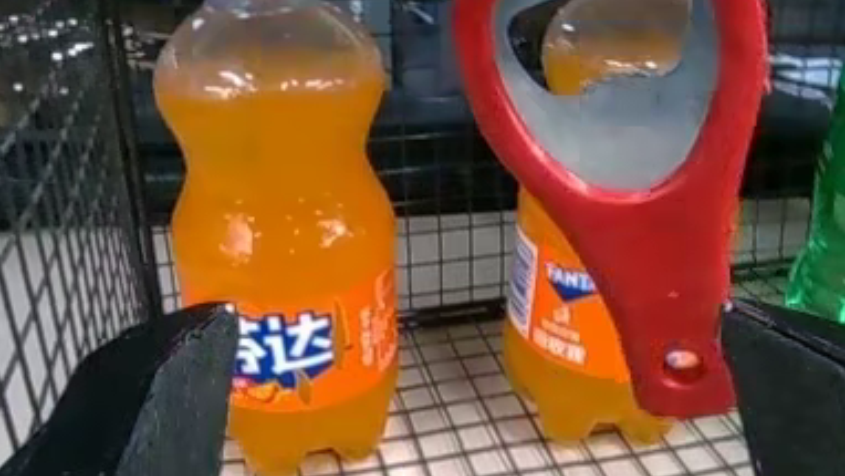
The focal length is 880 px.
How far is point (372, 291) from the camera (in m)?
0.242
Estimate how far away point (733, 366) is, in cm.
9.8
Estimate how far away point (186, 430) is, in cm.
8.2
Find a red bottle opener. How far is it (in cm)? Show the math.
Pixel: (631, 167)
Edge pixels: (492, 147), (748, 147)
Size in pixels = 748 − 492 = 256 px
Actual size ≈ 3.9 cm
Depth = focal length × actual size ÷ size in pixels = 880 × 3.9 ÷ 256 = 13.4 cm
